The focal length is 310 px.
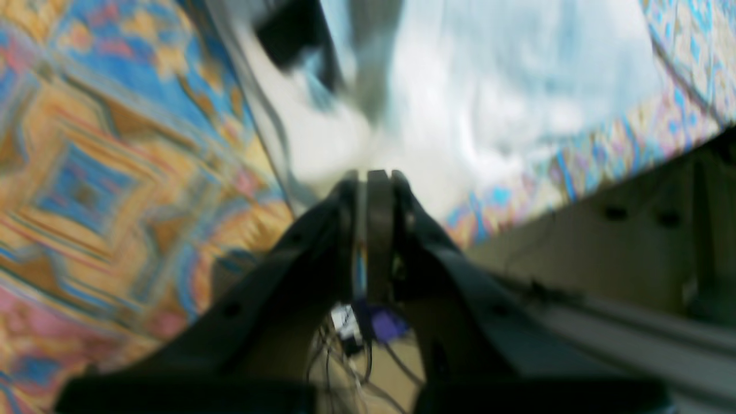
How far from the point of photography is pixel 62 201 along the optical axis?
12.6 cm

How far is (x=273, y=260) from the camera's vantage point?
0.076 m

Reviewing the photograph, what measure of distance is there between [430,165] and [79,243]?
17.0 centimetres

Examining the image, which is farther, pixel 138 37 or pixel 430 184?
pixel 430 184

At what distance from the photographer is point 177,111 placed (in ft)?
0.457

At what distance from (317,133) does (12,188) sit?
12.4 cm

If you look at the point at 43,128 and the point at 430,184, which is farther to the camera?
the point at 430,184

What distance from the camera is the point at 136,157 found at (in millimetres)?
135

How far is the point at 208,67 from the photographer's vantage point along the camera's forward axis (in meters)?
0.142

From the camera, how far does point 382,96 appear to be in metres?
0.171

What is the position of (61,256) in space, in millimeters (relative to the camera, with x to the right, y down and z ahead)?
(-128, 19, 126)

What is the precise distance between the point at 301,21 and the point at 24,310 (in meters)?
0.172

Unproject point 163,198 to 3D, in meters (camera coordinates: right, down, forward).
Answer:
(-0.094, -0.005, 0.138)

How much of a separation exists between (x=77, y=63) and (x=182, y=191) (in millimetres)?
65

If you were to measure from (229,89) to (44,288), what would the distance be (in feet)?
0.368

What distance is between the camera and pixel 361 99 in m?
0.167

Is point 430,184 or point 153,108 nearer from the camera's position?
point 153,108

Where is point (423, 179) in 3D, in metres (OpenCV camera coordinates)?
(0.028, -0.018, 0.180)

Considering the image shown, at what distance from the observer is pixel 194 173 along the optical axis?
0.142 metres

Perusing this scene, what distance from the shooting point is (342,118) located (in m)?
0.164
